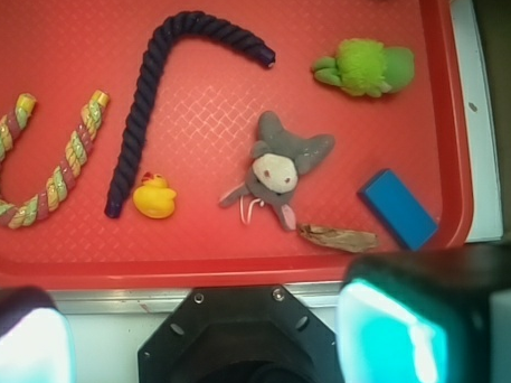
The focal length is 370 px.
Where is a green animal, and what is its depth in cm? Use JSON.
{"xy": [365, 67], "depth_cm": 28.5}
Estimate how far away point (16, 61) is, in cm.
30.2
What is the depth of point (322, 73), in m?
0.30
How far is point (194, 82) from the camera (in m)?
0.30
